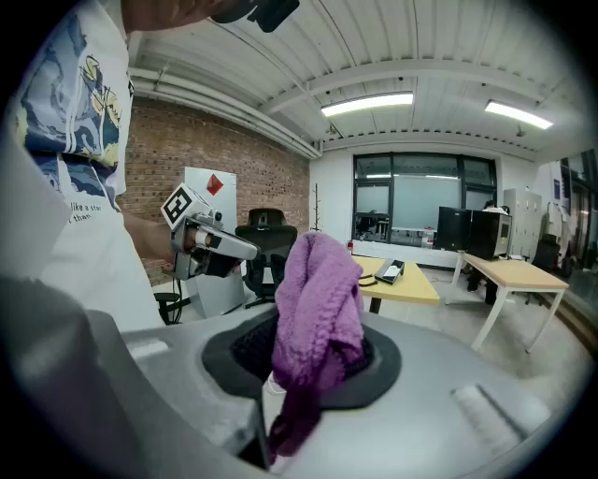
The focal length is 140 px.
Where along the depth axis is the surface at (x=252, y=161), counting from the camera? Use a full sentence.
The range from the camera to the surface at (x=252, y=161) is 204.6 cm.
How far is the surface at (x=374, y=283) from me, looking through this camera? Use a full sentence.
The camera is separated from the surface at (x=374, y=283) by 71.0 cm.
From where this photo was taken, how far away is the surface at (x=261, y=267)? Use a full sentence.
The distance between the lens and the surface at (x=261, y=267) is 114.8 cm.
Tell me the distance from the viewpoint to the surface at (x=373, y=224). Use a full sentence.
Along the camera's viewing axis, the surface at (x=373, y=224) is 317.6 cm out.
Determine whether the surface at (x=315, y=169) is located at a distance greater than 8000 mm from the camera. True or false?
False.
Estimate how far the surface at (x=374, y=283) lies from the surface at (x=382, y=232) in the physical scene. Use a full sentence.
A straight line from the surface at (x=382, y=232) to the surface at (x=374, y=283) would be 281.2 cm long.
